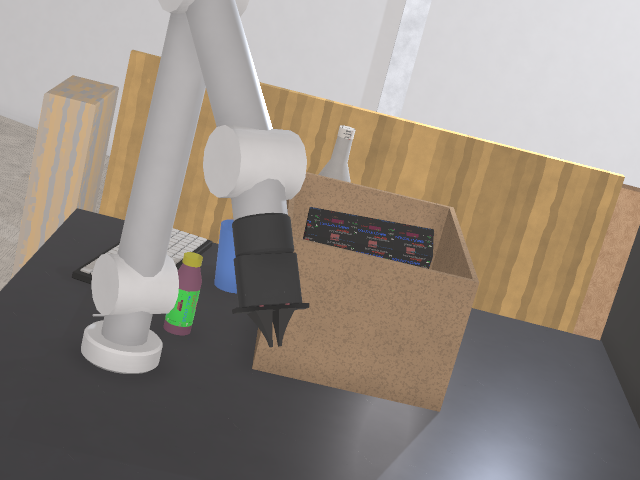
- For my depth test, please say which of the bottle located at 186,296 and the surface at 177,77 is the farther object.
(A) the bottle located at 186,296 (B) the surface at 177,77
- A
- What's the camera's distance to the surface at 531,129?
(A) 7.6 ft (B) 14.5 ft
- B
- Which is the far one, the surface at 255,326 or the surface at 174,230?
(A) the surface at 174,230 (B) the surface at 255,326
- A
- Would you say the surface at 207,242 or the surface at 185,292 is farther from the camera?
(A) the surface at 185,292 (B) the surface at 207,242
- B
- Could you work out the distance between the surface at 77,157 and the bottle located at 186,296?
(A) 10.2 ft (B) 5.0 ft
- B
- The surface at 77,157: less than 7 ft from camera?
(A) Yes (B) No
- B
